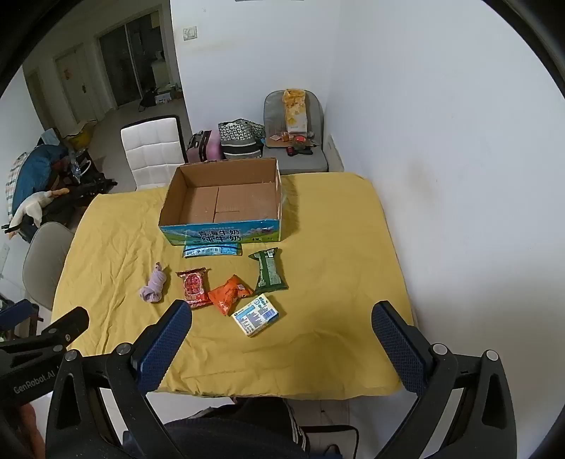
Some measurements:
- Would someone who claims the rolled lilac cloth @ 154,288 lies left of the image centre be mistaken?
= no
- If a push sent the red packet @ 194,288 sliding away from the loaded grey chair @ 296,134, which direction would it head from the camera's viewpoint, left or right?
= left
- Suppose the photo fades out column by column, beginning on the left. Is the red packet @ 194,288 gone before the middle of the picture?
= yes
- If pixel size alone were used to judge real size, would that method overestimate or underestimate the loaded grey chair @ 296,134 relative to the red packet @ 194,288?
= underestimate
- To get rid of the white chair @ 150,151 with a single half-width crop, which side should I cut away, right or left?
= left
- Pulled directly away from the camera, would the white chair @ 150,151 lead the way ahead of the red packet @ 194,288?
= yes
